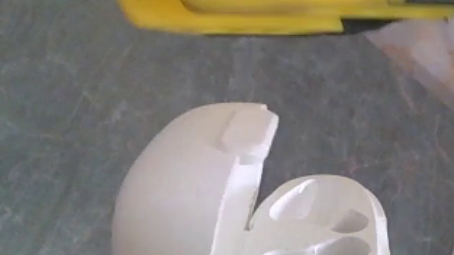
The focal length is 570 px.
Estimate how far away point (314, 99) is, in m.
0.62
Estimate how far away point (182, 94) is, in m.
0.53
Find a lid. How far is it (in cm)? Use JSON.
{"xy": [187, 193], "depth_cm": 7.0}
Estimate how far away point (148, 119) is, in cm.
49.6
